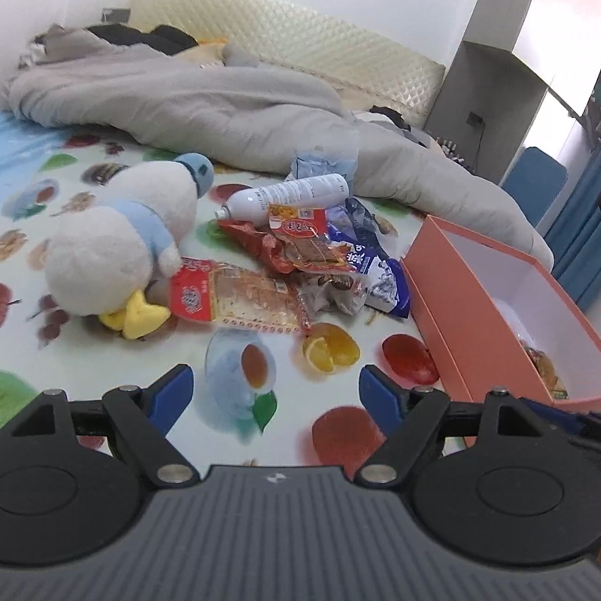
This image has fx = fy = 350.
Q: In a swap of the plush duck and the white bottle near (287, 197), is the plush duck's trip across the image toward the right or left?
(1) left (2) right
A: 2
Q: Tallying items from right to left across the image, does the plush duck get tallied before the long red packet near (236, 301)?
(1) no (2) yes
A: 1
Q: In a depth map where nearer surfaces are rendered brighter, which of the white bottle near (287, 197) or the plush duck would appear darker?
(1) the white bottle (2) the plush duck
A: 1
